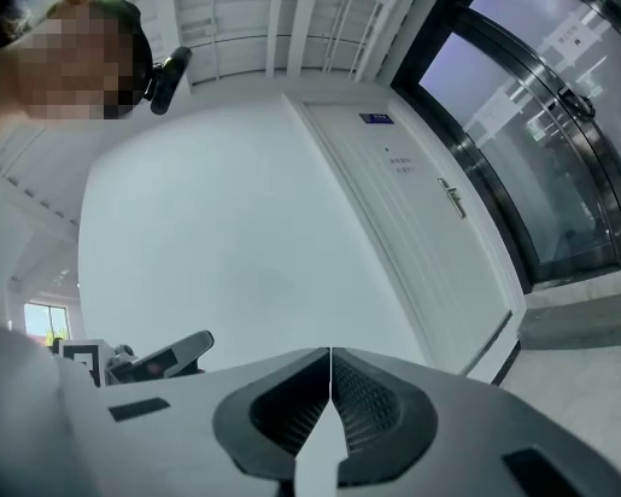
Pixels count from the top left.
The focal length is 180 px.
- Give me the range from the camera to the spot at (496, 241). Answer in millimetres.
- 990mm
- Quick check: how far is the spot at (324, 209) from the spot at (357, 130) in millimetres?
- 735mm
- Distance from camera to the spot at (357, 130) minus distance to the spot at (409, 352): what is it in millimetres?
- 442mm
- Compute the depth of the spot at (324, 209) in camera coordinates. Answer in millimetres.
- 833mm
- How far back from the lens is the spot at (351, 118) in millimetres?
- 1149mm
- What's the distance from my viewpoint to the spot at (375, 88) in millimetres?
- 1399mm
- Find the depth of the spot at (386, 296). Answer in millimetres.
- 740mm
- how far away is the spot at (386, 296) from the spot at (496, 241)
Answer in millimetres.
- 1150mm
